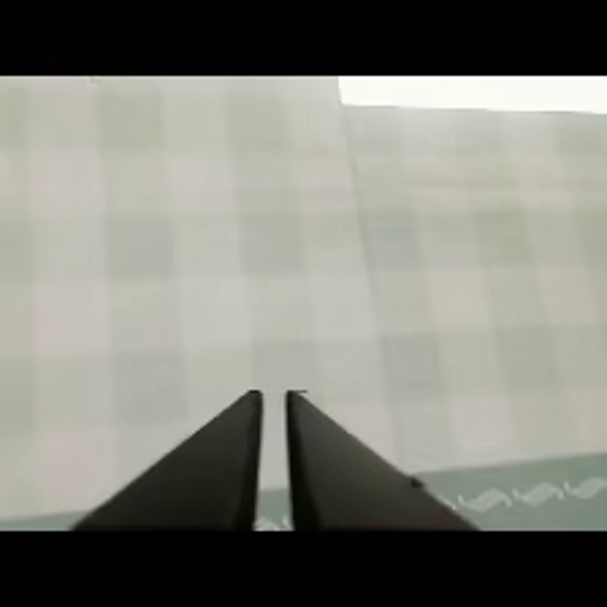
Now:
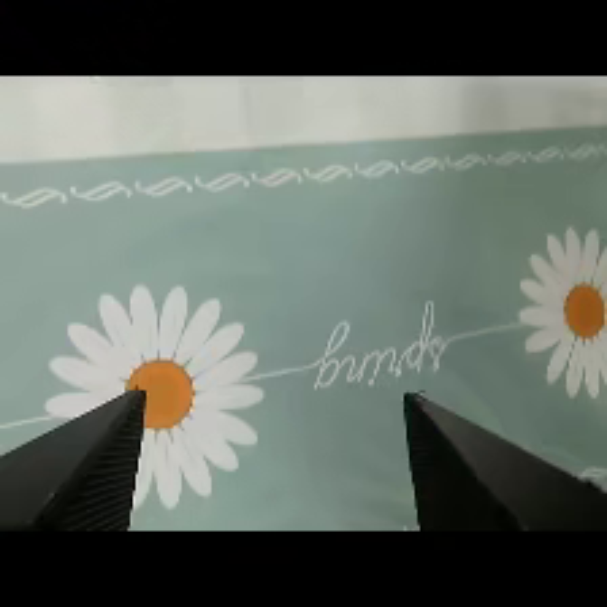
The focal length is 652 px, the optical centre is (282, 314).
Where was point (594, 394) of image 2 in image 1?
out of view
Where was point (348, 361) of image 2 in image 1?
out of view
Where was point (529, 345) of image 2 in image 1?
out of view
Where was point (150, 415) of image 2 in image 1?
out of view
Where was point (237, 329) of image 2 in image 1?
out of view
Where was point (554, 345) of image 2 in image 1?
out of view
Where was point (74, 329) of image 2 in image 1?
out of view
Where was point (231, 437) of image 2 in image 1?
out of view
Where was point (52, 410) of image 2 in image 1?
out of view
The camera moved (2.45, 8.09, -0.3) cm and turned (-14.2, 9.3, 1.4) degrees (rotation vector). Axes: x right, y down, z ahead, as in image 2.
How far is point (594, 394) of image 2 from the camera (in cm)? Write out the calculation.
In image 1: out of view, so can't triangulate
Depth by eye: about 47.4 cm
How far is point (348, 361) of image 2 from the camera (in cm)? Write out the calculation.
In image 1: out of view, so can't triangulate
Depth by eye: about 40.5 cm
